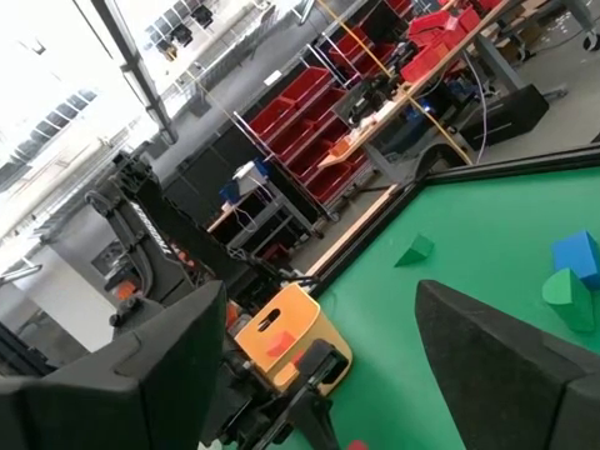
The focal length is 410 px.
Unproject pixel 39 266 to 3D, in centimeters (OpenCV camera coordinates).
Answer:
(-262.0, 42.1, 392.0)

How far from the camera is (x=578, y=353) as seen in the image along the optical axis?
0.067 metres

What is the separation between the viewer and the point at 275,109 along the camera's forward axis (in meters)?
3.635

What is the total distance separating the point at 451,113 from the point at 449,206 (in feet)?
10.712

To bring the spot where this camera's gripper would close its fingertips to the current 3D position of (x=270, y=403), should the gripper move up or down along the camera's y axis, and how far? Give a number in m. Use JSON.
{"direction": "down", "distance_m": 0.132}

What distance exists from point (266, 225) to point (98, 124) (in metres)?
1.861

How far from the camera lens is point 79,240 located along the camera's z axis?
13.147 ft

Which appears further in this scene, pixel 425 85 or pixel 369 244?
pixel 425 85

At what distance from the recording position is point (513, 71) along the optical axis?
288.6 cm

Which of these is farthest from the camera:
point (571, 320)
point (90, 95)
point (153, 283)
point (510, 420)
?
point (90, 95)

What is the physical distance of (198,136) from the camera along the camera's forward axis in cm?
409.6

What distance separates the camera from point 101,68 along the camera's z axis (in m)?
3.242

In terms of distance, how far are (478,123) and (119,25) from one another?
254.1cm

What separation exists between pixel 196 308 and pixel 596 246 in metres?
0.379

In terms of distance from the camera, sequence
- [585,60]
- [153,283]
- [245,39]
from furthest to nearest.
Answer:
[245,39] > [585,60] > [153,283]

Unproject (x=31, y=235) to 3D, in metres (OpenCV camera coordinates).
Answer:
(-2.651, 0.105, 3.852)

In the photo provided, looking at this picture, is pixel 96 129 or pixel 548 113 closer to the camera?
pixel 548 113

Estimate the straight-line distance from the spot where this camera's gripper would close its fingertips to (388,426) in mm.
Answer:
308

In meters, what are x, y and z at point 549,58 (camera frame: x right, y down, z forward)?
(2.008, -1.346, 3.350)

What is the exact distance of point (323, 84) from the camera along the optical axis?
359.0 centimetres

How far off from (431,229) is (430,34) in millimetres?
2447

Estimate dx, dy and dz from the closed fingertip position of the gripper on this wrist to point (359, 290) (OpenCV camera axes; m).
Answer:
(0.085, 0.081, 0.514)

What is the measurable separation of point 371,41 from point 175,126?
6.738 ft

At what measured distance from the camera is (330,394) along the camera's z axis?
1.530 ft

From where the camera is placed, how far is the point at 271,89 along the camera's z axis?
363.2 cm

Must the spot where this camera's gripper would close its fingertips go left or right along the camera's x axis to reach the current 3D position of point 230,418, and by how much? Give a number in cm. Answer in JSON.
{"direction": "left", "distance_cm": 6.2}

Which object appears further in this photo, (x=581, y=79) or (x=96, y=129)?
(x=96, y=129)
